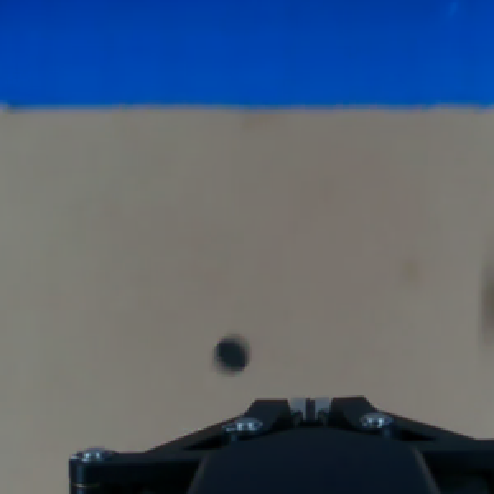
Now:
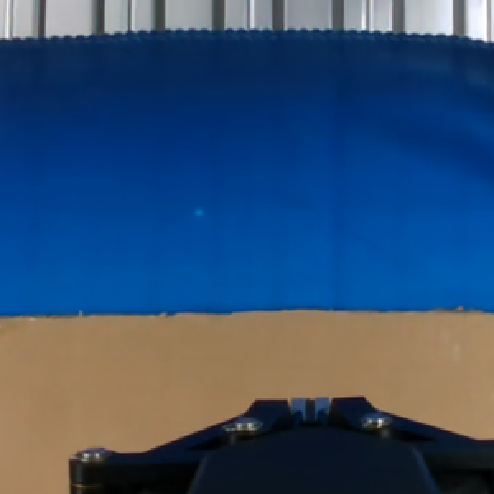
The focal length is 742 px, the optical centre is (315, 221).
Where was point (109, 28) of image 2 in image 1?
out of view
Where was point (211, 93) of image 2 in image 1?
out of view
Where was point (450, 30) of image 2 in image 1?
out of view
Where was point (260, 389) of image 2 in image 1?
out of view
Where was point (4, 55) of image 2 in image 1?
out of view
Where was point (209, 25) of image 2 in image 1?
out of view
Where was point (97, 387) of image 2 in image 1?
[355, 178]
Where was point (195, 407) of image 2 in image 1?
[451, 198]
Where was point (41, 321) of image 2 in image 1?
[298, 114]
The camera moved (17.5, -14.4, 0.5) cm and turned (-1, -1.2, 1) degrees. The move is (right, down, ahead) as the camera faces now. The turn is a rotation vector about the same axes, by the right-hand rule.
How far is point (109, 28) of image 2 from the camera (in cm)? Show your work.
Same point in image 1: out of view, so can't triangulate
Estimated depth ≈ 49.8 cm
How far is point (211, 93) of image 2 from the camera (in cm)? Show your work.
Same point in image 1: out of view, so can't triangulate
Estimated depth ≈ 49.1 cm
